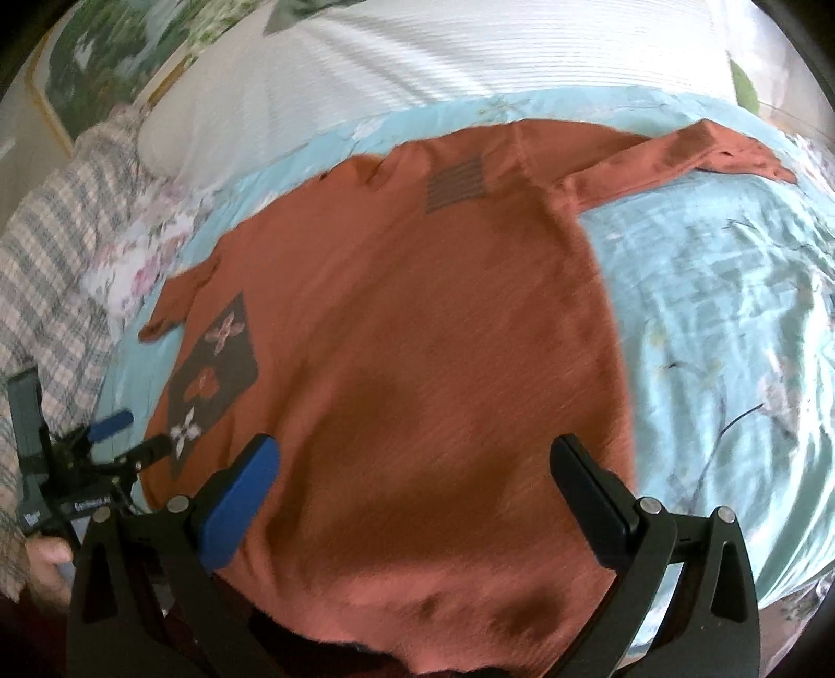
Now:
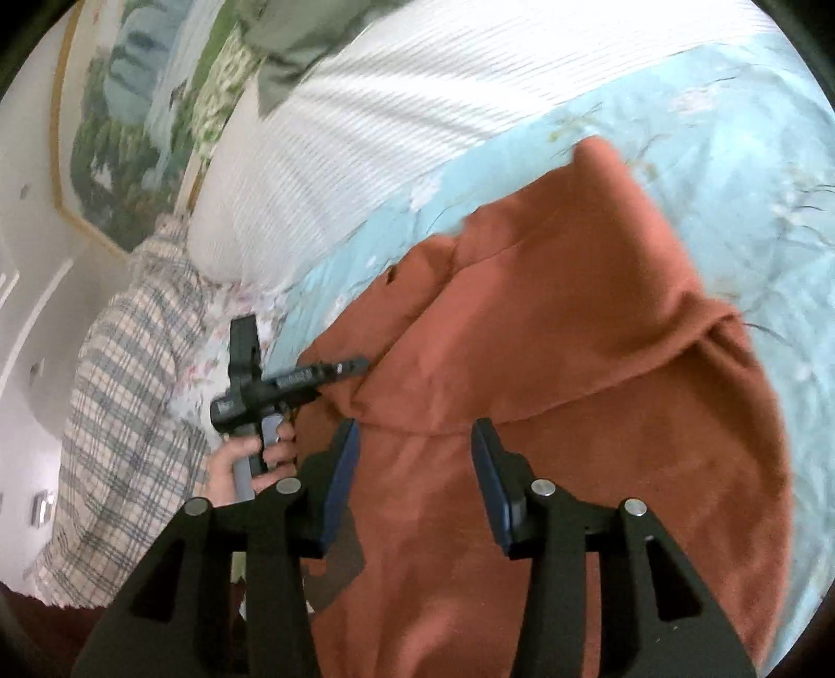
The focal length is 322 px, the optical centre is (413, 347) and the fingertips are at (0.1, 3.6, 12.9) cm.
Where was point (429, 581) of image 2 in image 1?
[321, 362]
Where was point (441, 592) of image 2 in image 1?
[329, 366]
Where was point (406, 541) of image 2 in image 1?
[298, 348]
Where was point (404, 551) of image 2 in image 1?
[296, 353]
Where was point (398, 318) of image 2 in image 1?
[322, 203]
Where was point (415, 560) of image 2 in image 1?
[306, 355]
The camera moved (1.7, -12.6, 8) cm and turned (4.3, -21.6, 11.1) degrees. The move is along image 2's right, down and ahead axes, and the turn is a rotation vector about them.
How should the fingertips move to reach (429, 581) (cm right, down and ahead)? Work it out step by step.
In image 1: (321, 362)
Lens distortion: too large to triangulate
Estimated depth ≈ 18.1 cm
Right of the camera ≈ 1.2 cm
Down from the camera ≈ 16.4 cm
From the fingertips = (right, down, depth) − fingertips = (1.2, 16.4, 18.1) − (0.1, 3.6, 12.9) = (1.1, 12.8, 5.2) cm
Between the fingers? no
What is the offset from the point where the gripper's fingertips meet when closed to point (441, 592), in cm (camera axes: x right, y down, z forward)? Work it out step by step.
In image 1: (329, 366)
Lens distortion: too large to triangulate
Estimated depth ≈ 16.9 cm
Right of the camera ≈ 1.9 cm
Down from the camera ≈ 16.4 cm
From the fingertips = (right, down, depth) − fingertips = (1.9, 16.4, 16.9) − (0.1, 3.6, 12.9) = (1.8, 12.8, 4.0) cm
Between the fingers? no
